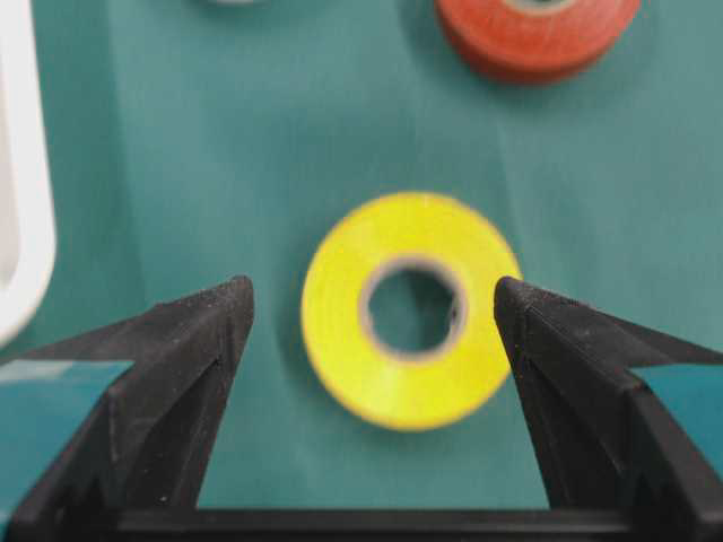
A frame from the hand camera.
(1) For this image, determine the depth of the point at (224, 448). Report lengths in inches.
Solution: roughly 10.0 inches
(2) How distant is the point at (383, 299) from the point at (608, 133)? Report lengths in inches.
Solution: roughly 4.0 inches
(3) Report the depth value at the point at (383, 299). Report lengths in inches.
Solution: roughly 10.1 inches
